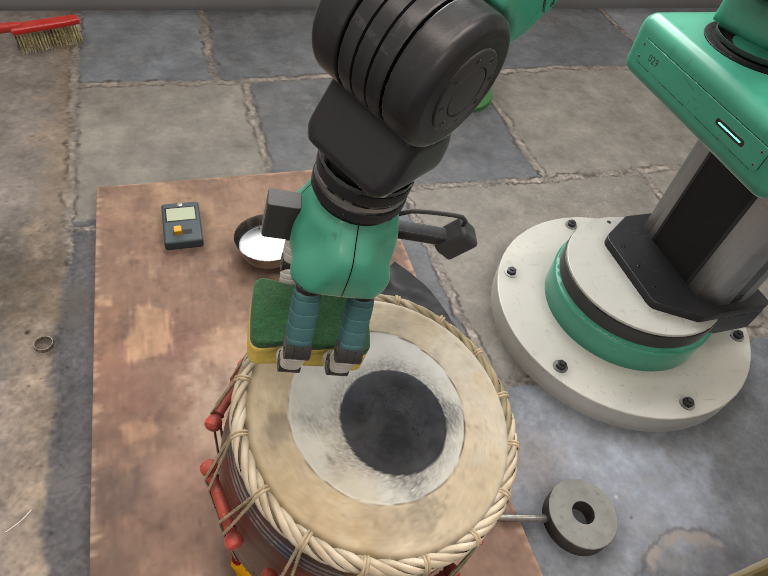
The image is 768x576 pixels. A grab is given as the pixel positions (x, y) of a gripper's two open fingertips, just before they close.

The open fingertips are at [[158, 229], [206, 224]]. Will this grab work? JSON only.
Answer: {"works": true}

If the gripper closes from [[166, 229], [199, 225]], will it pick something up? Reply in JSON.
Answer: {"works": false, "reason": "too_narrow"}

